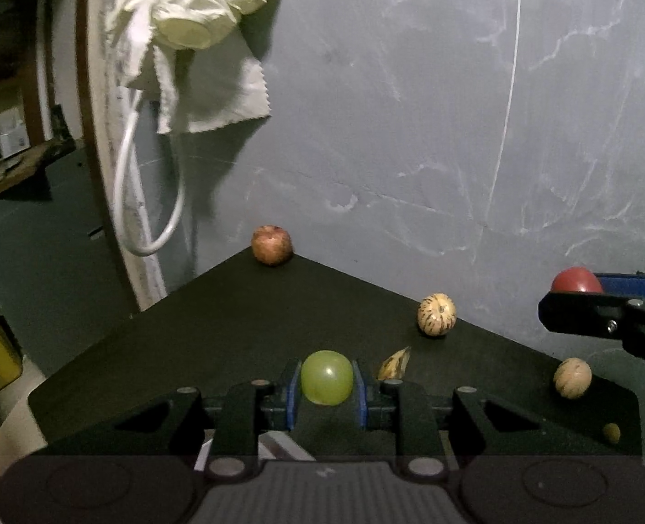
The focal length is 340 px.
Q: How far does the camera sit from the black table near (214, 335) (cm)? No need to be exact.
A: 41 centimeters
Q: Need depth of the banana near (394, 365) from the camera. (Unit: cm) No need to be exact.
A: 35 centimeters
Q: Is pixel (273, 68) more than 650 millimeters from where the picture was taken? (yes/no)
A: no
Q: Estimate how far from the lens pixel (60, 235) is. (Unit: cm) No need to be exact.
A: 81 centimeters
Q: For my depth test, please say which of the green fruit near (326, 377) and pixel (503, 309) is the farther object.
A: pixel (503, 309)
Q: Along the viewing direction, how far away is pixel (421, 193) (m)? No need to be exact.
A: 0.42 meters
